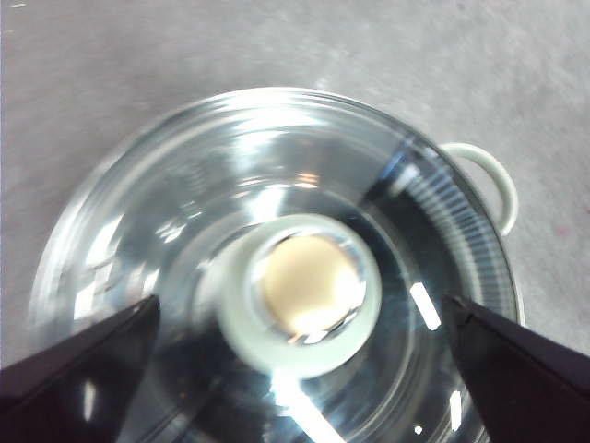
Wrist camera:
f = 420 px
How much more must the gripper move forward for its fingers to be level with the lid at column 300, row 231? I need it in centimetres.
~5.5 centimeters.
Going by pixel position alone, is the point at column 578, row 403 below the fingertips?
Yes.
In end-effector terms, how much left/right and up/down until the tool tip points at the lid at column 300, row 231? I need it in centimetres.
Left by 0.1 centimeters and up by 0.4 centimeters.
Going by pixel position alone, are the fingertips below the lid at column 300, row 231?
Yes.
